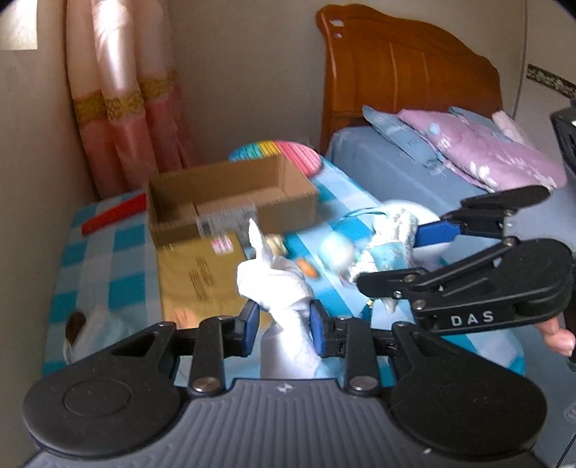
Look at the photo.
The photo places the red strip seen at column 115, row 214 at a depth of 406 mm.
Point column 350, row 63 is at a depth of 969 mm.
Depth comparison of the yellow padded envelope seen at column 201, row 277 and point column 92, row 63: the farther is point column 92, row 63.
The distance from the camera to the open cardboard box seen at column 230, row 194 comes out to 447 mm.
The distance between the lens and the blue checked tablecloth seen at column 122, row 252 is 354 mm.
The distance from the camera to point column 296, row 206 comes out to 356 mm.
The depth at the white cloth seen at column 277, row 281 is 147 mm.
